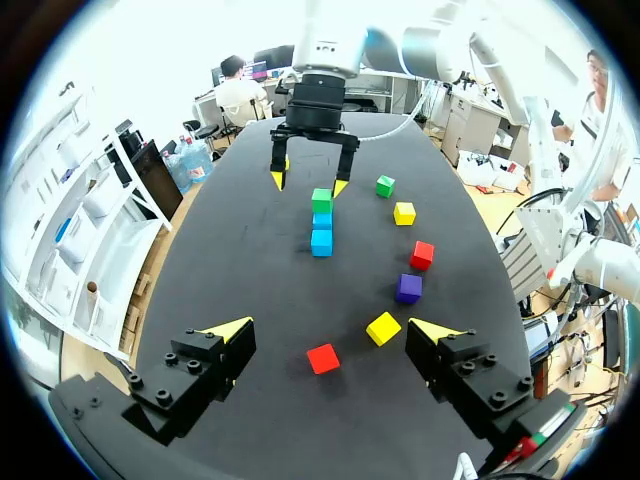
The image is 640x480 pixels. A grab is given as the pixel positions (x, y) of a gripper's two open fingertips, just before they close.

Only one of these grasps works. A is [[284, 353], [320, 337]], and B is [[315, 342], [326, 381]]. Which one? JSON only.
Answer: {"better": "B", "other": "slips"}

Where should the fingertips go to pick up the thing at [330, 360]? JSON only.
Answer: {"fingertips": [[305, 367], [343, 352]]}

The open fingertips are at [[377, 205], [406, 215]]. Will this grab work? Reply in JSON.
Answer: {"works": false, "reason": "misses"}

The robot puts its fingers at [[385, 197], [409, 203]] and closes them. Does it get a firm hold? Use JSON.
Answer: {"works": false, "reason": "finger_hits_object"}

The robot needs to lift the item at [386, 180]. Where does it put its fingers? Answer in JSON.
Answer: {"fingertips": [[373, 185], [396, 194]]}

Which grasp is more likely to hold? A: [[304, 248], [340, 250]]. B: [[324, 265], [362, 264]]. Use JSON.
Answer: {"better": "A", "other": "misses"}

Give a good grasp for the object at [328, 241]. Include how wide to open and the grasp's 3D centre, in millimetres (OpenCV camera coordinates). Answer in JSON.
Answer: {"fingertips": [[306, 246], [339, 247]], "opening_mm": 53, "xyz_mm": [-11, 3, 338]}

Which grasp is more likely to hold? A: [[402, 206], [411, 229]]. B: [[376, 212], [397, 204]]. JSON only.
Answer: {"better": "A", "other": "slips"}

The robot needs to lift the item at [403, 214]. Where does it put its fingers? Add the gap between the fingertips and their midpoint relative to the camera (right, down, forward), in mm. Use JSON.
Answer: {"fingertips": [[389, 216], [416, 218]], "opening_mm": 53, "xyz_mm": [135, -50, 370]}

